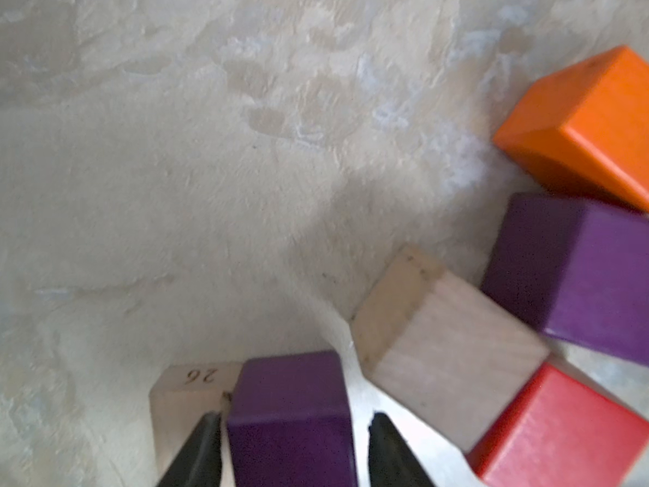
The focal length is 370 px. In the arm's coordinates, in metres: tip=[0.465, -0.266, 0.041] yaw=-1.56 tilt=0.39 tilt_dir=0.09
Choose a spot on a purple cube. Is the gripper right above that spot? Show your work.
Purple cube: pixel (292, 443)
Where the gripper would land: (296, 428)
Offset right in the picture: about -0.001 m
Offset up in the picture: about 0.005 m (measured in the arm's xy plane; from this camera angle, the point appears below the landing spot)
Picture right, in the arm's axes = (cos(yaw), sin(yaw)) = (cos(-1.56), sin(-1.56)) = (0.011, -1.000)
Picture up, in the arm's axes = (-sin(yaw), cos(yaw)) = (1.000, 0.011)
Move = offset right * picture right + offset up * picture up = -0.001 * (0.011, -1.000) + 0.005 * (1.000, 0.011) = (0.005, 0.001) m
New position = tip + move = (0.465, -0.266) + (0.005, 0.001) = (0.470, -0.265) m
Length of the move = sqrt(0.005^2 + 0.001^2) = 0.005 m
Lined up (within 0.02 m)? 0.005 < 0.02, so yes
